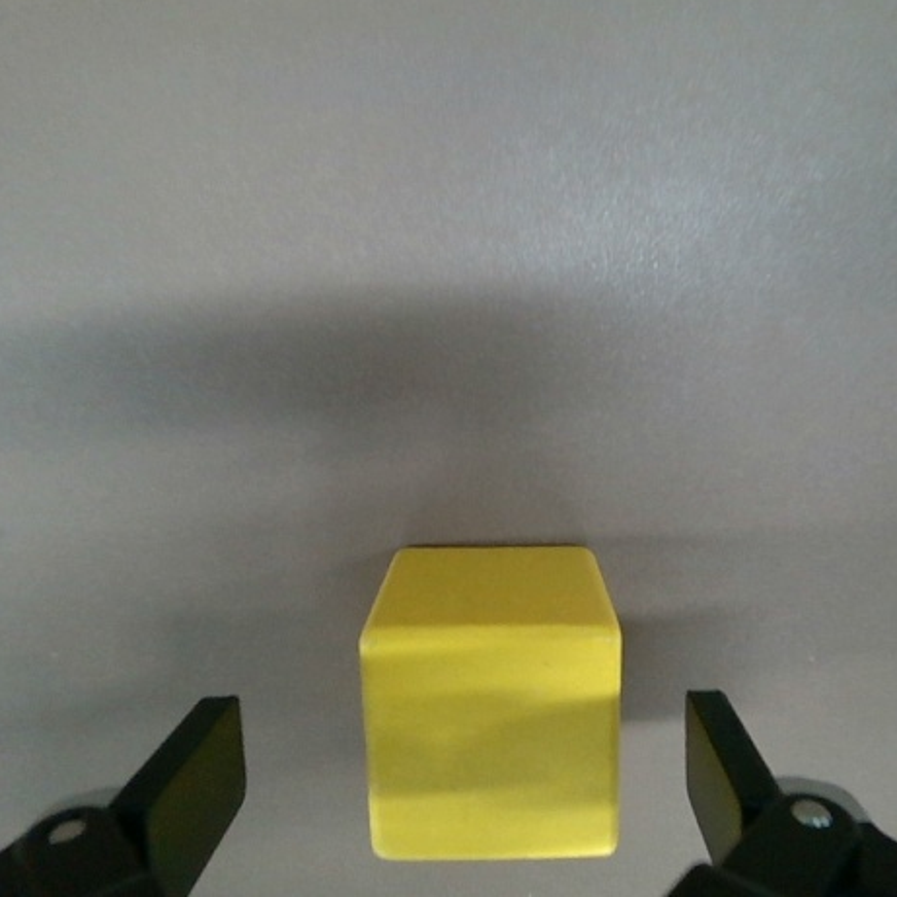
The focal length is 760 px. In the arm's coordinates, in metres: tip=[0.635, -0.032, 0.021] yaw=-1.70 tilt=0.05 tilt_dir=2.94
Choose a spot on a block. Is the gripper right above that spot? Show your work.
Block: at (491, 726)
Where the gripper would land: (465, 707)
Gap right in the picture ≈ 0.006 m
Gap up in the picture ≈ 0.006 m, ignoring height (the point only appears below the landing spot because of the viewpoint)
Picture right, in the arm's axes = (cos(yaw), sin(yaw)) = (cos(-1.70), sin(-1.70)) = (-0.129, -0.992)
Picture up, in the arm's axes = (-sin(yaw), cos(yaw)) = (0.992, -0.129)
Move = gap right · picture right + gap up · picture up = 0.006 · (-0.129, -0.992) + 0.006 · (0.992, -0.129) = (0.005, -0.007) m
Goal = tip + move = (0.635, -0.032) + (0.005, -0.007) = (0.640, -0.039) m
Length of the move = √(0.005² + (-0.007)²) = 0.009 m
Lined up (within 0.02 m)? 0.009 < 0.02, so yes
